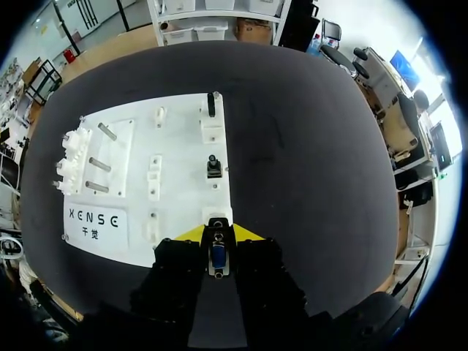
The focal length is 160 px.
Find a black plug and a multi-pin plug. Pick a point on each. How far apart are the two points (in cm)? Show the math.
Black plug: at (213, 167), depth ≈ 16.6 cm
Multi-pin plug: at (217, 257), depth ≈ 8.7 cm
Difference in the image plane ≈ 6.0 cm
Depth difference = 16.6 − 8.7 = 7.9 cm
Distance = √(difference in the image plane² + depth difference²) = √(6.0² + 7.9²) = 9.9 cm
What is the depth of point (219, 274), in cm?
8.7
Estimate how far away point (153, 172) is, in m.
0.183
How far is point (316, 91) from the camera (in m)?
0.263
